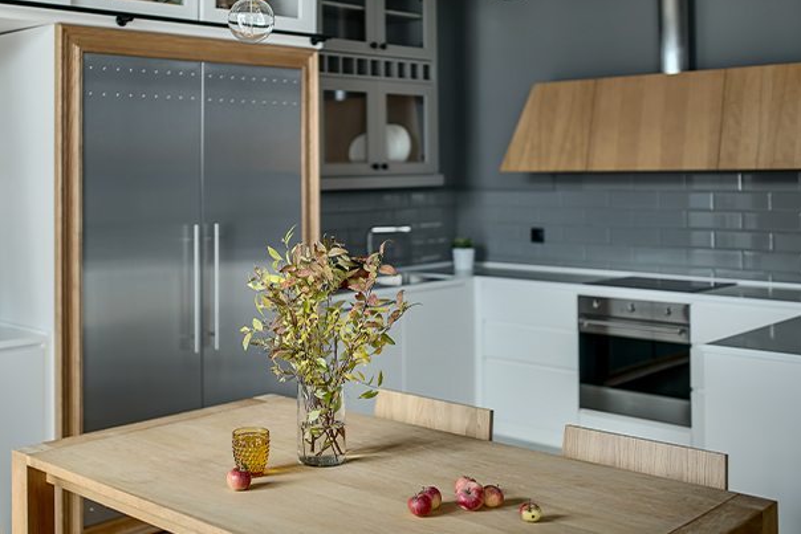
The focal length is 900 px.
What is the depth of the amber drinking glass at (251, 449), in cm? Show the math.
Opposite edges: (252, 426), (252, 477)
Physical size ≈ 11.5 cm
Apparent size = 477 - 426 = 51 px
Distance = focal length × physical size / apparent size = 900 × 11.5 / 51 = 202.9 cm
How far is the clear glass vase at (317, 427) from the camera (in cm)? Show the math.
Opposite edges: (316, 386), (317, 466)
Physical size ≈ 19.0 cm
Apparent size = √((317 - 316)² + (466 - 386)²) = 80 px
Distance = focal length × physical size / apparent size = 900 × 19.0 / 80 = 213.8 cm
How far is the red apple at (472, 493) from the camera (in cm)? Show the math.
Opposite edges: (470, 480), (470, 511)
Physical size ≈ 6.3 cm
Apparent size = 511 - 480 = 31 px
Distance = focal length × physical size / apparent size = 900 × 6.3 / 31 = 182.9 cm
